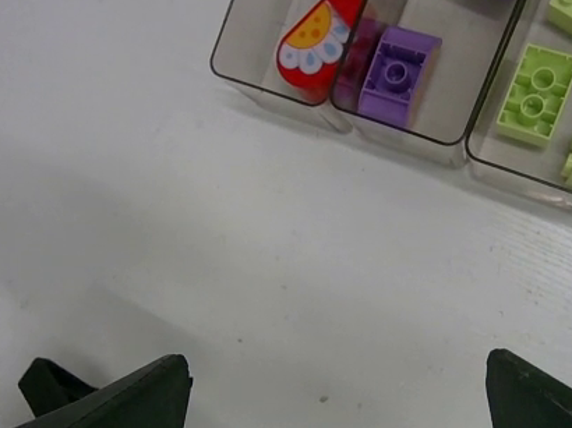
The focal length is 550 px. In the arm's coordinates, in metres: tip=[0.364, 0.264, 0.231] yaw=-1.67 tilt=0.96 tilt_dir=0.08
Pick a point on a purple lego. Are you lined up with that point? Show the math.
Purple lego: at (401, 64)
Spot straight below the gripper: (430, 342)
Error right in the image: about -0.009 m
Error up in the image: about 0.164 m
Image right, in the arm's axes = (cos(yaw), sin(yaw)) = (cos(-1.67), sin(-1.67)) = (-0.099, -0.995)
Image up, in the arm's axes = (-sin(yaw), cos(yaw)) = (0.995, -0.099)
Move = error right * image right + error up * image up = -0.009 * (-0.099, -0.995) + 0.164 * (0.995, -0.099) = (0.164, -0.007) m
Target = tip + move = (0.364, 0.264) + (0.164, -0.007) = (0.528, 0.257) m
Length of the move = sqrt(0.164^2 + (-0.007)^2) = 0.164 m
Lined up (within 0.02 m)? 0.164 >= 0.02, so no
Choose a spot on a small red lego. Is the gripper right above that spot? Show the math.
Small red lego: at (311, 48)
Spot straight below the gripper: (430, 342)
Error right in the image: about -0.062 m
Error up in the image: about 0.177 m
Image right, in the arm's axes = (cos(yaw), sin(yaw)) = (cos(-1.67), sin(-1.67)) = (-0.099, -0.995)
Image up, in the arm's axes = (-sin(yaw), cos(yaw)) = (0.995, -0.099)
Move = error right * image right + error up * image up = -0.062 * (-0.099, -0.995) + 0.177 * (0.995, -0.099) = (0.182, 0.044) m
Target = tip + move = (0.364, 0.264) + (0.182, 0.044) = (0.546, 0.308) m
Length of the move = sqrt(0.182^2 + 0.044^2) = 0.187 m
Lined up (within 0.02 m)? 0.187 >= 0.02, so no
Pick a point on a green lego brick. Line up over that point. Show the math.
Green lego brick: at (540, 87)
Spot straight below the gripper: (430, 342)
Error right in the image: about 0.069 m
Error up in the image: about 0.147 m
Image right, in the arm's axes = (cos(yaw), sin(yaw)) = (cos(-1.67), sin(-1.67)) = (-0.099, -0.995)
Image up, in the arm's axes = (-sin(yaw), cos(yaw)) = (0.995, -0.099)
Move = error right * image right + error up * image up = 0.069 * (-0.099, -0.995) + 0.147 * (0.995, -0.099) = (0.139, -0.083) m
Target = tip + move = (0.364, 0.264) + (0.139, -0.083) = (0.503, 0.181) m
Length of the move = sqrt(0.139^2 + (-0.083)^2) = 0.162 m
Already lined up (within 0.02 m)? 0.162 >= 0.02, so no
